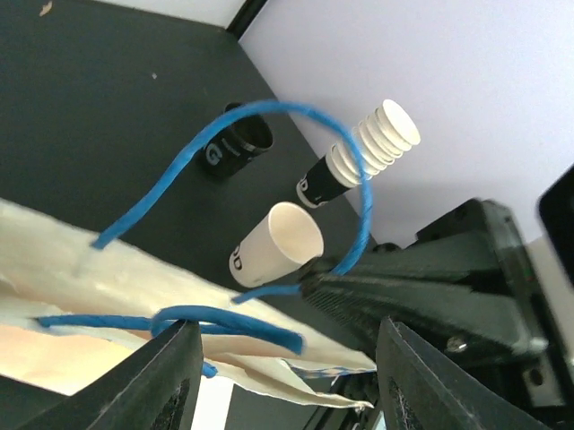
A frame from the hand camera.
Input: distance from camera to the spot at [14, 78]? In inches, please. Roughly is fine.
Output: ~16 inches
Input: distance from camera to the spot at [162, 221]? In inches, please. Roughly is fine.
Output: ~18 inches
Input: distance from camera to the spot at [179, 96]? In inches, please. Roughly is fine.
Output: ~23 inches
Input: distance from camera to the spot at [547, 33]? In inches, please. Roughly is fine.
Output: ~23 inches
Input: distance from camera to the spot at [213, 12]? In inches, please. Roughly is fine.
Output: ~31 inches
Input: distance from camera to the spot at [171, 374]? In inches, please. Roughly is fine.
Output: ~3 inches
